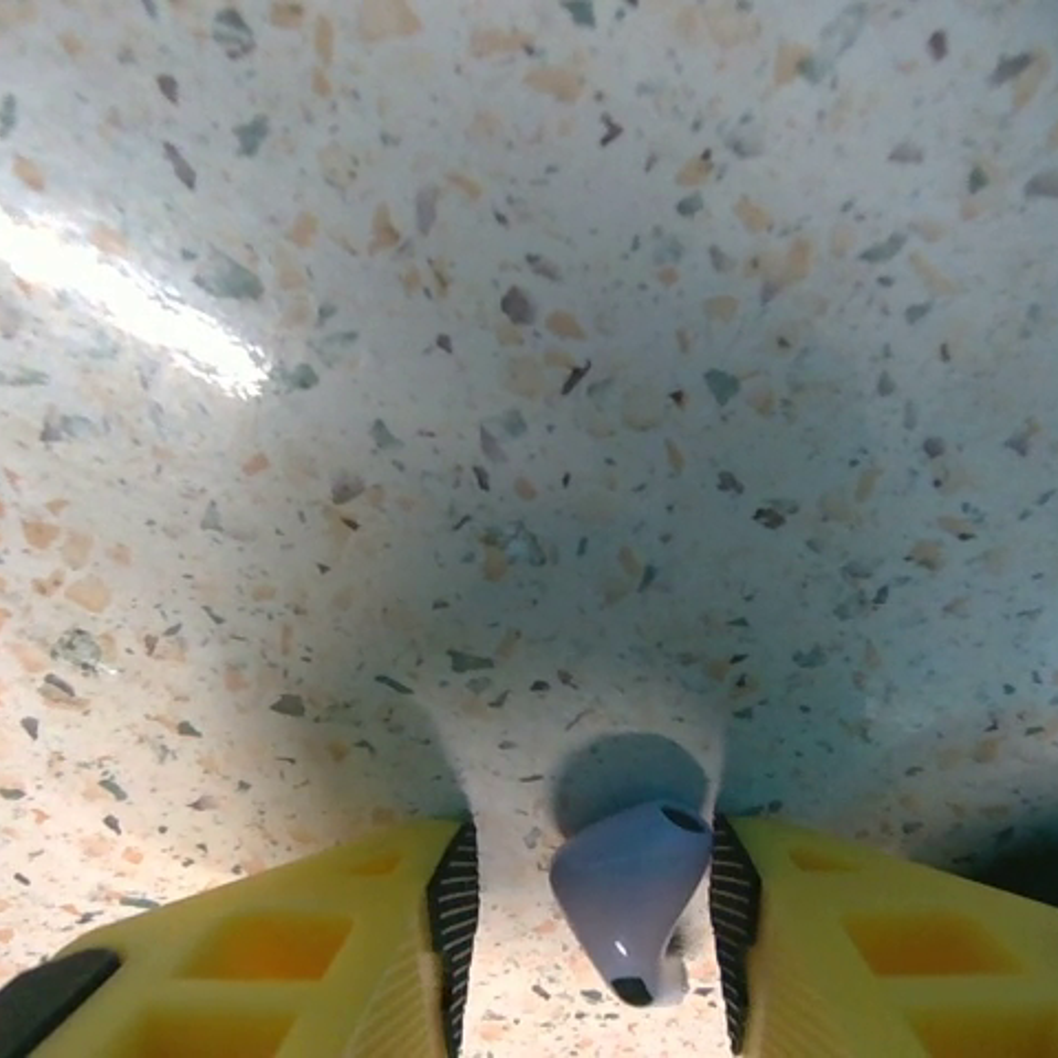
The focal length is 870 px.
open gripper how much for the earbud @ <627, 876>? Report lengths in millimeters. 14mm.
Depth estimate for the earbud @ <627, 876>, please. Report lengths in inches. 3.3in.
